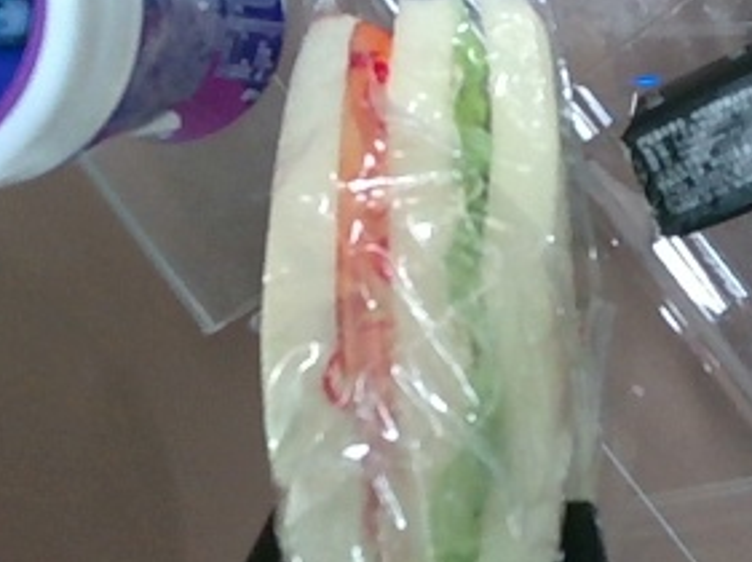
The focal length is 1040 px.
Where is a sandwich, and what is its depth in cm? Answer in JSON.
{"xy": [421, 357], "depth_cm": 13.2}
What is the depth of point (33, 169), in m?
0.141
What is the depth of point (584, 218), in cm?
35.2
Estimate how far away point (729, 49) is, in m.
0.335
